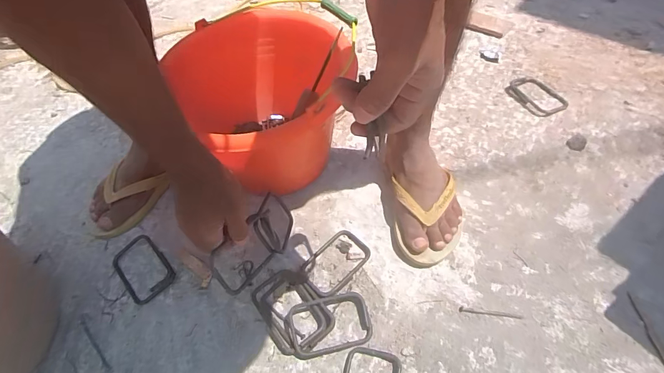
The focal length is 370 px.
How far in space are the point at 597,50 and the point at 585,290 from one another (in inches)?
22.36

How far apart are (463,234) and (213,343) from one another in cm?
38.6

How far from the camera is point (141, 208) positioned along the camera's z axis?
61.0 cm

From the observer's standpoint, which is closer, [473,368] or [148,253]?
[473,368]

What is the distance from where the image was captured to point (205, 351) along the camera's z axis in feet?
1.612

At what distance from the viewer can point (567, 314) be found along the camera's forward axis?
1.576ft

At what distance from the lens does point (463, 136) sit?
0.676 m

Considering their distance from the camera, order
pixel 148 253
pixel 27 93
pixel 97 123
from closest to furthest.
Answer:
pixel 148 253 → pixel 97 123 → pixel 27 93

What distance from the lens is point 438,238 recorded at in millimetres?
534

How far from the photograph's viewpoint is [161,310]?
0.523 m

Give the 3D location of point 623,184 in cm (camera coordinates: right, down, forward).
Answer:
(45.7, -0.3, 58.4)

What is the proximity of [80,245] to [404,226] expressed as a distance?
0.513 metres

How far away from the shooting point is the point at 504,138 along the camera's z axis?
0.664m

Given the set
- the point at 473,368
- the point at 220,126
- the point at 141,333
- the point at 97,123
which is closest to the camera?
the point at 473,368

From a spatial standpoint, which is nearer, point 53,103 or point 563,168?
point 563,168

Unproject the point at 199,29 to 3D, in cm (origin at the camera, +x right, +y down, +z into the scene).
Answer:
(-20.8, -24.7, 58.5)

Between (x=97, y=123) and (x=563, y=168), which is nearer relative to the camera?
(x=563, y=168)

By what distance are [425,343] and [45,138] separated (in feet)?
2.695

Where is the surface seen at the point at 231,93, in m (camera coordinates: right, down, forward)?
(-0.175, -0.163, 0.652)

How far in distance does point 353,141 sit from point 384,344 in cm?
35.9

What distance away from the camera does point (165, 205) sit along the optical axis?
626mm

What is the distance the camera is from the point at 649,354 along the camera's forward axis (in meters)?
0.444

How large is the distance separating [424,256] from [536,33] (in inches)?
25.03
